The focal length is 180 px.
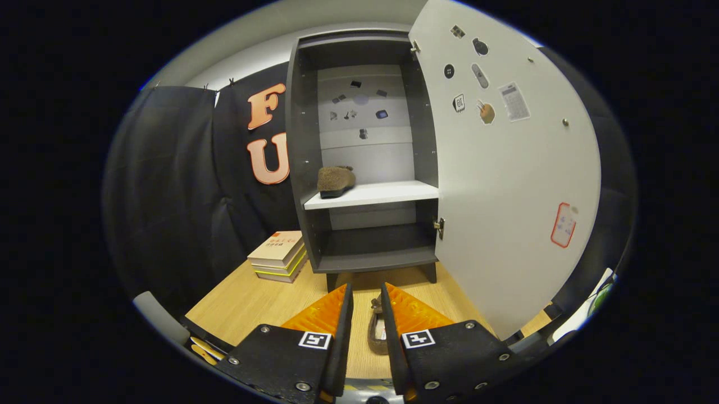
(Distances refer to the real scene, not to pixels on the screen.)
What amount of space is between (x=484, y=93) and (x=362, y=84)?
1.780ft

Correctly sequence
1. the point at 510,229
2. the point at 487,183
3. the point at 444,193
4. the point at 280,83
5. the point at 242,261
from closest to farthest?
the point at 510,229 → the point at 487,183 → the point at 444,193 → the point at 280,83 → the point at 242,261

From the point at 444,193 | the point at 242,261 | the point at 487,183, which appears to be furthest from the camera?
the point at 242,261

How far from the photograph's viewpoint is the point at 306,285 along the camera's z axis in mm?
512

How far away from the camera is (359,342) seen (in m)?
0.296

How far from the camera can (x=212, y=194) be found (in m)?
0.754

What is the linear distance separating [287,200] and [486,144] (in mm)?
891

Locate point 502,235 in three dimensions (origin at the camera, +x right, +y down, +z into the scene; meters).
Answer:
(0.193, 0.043, 0.203)

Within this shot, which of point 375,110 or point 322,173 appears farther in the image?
point 375,110

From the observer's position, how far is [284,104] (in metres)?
0.723

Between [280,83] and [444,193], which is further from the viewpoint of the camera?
[280,83]

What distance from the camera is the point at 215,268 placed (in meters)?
0.714

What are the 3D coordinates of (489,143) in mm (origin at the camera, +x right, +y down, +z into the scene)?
(176, -107, 201)

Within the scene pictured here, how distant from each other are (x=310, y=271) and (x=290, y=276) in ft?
0.267

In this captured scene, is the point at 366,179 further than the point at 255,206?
No

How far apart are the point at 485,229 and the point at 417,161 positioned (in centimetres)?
41.7

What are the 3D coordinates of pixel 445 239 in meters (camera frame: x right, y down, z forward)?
(0.178, 0.077, 0.375)

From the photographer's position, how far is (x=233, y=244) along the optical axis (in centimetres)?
84.4

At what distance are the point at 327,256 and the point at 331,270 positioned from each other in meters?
0.068

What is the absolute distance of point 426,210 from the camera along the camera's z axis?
532 mm

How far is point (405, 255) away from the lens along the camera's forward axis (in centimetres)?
45.3

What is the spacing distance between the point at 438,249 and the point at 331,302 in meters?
0.355

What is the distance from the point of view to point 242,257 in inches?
34.75
